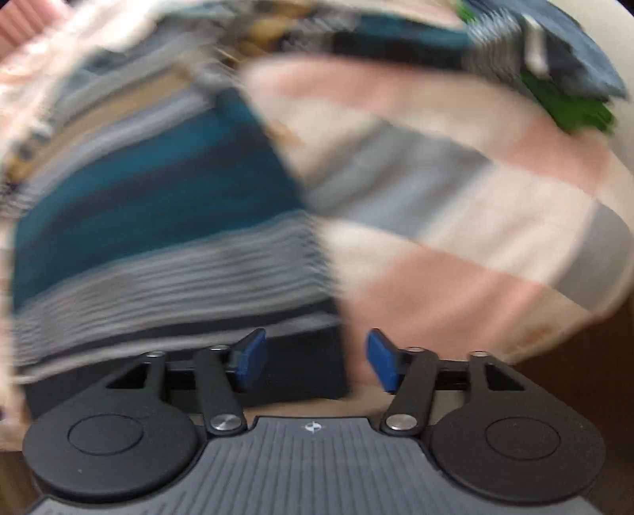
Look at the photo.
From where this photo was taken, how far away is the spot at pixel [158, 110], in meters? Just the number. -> 0.285
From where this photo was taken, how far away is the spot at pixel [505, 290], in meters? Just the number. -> 0.217
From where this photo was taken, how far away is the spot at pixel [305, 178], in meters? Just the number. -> 0.257
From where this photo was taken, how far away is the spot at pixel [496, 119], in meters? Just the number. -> 0.261
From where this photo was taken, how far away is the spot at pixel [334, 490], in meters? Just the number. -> 0.039
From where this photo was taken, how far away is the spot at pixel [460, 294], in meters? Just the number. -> 0.221
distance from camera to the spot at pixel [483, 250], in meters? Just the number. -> 0.228
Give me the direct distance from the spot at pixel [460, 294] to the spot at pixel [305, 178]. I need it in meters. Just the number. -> 0.167
